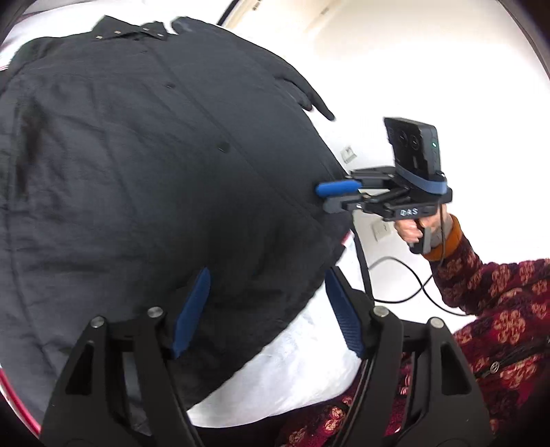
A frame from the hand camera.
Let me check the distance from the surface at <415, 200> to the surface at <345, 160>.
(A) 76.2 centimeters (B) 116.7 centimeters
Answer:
B
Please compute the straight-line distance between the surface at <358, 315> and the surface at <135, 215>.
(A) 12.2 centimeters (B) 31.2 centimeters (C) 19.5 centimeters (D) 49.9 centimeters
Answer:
C
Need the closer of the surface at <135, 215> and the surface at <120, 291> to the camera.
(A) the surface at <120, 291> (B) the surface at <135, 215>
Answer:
A
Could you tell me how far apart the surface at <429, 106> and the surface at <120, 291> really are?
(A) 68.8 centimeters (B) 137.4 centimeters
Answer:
B
